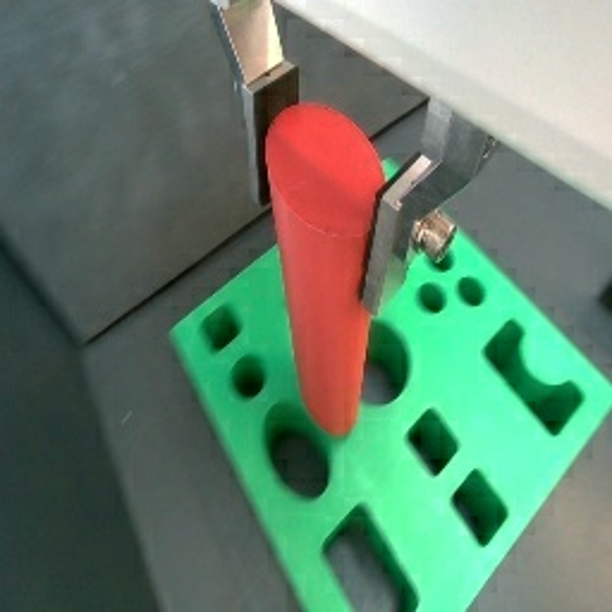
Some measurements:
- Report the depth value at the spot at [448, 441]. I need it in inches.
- 10.0 inches.
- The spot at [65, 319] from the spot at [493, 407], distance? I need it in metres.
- 0.364 metres.
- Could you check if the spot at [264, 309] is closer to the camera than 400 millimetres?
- Yes.
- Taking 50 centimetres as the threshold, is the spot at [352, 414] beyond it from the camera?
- No.
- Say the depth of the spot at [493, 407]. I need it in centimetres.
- 25.2 centimetres.
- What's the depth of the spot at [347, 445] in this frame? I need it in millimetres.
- 247 millimetres.
